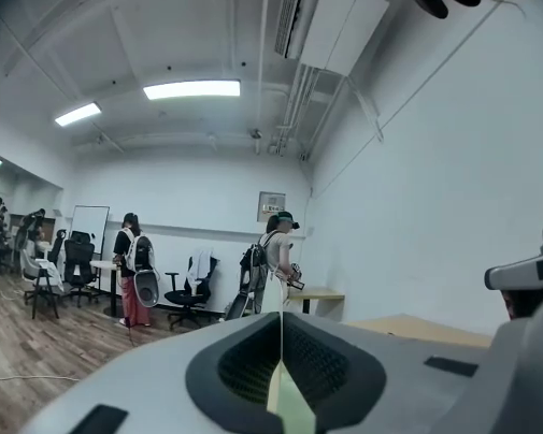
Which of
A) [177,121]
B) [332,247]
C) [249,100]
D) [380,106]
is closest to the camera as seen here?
[380,106]

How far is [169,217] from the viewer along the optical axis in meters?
2.641

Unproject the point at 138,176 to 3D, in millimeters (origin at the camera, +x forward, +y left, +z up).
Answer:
(2725, 2635, 851)

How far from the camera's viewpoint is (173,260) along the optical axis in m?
2.506

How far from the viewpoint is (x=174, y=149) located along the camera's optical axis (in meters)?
2.925

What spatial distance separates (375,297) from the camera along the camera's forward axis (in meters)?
1.001

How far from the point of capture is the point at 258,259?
1354mm

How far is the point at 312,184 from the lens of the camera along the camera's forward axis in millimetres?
3033

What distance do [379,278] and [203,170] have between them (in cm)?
308.7

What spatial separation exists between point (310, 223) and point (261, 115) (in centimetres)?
203.3

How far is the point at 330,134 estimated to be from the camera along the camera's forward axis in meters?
2.311

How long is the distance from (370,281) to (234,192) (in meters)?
2.464

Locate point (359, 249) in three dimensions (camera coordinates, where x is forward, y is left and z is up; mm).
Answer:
(1333, -798, -287)

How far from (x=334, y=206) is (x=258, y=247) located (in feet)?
3.759

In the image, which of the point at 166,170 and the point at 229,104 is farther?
the point at 166,170

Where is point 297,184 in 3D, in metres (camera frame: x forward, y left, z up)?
(3.032, -0.482, 0.624)

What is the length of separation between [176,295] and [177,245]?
896mm

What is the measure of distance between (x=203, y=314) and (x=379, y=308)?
260.4cm

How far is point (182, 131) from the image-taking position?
8.798ft

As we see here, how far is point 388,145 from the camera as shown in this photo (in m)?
1.079

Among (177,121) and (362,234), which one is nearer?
(362,234)

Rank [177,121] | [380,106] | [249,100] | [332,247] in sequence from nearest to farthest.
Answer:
1. [380,106]
2. [332,247]
3. [249,100]
4. [177,121]

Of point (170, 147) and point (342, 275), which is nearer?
point (342, 275)
